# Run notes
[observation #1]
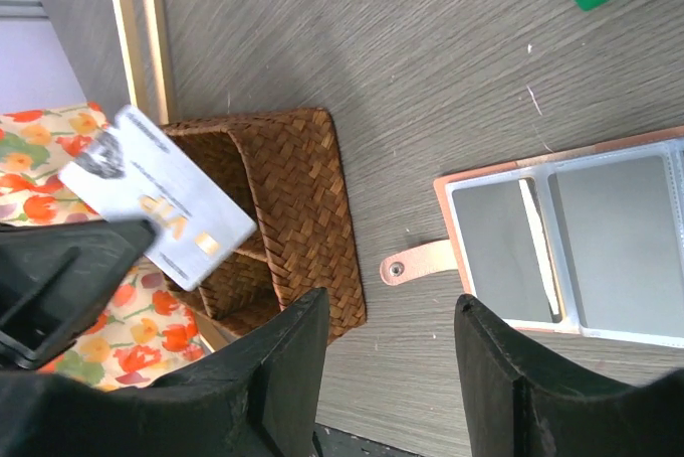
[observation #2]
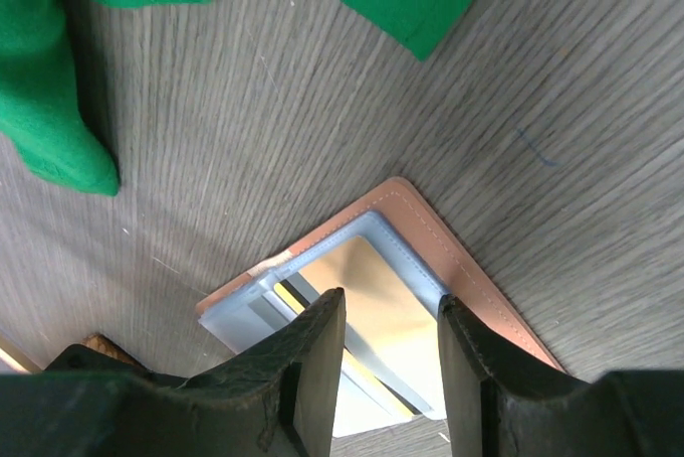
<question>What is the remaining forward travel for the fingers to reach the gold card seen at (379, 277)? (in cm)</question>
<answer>0.6 cm</answer>
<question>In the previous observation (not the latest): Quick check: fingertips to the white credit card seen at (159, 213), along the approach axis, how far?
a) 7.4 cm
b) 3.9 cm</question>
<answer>a) 7.4 cm</answer>
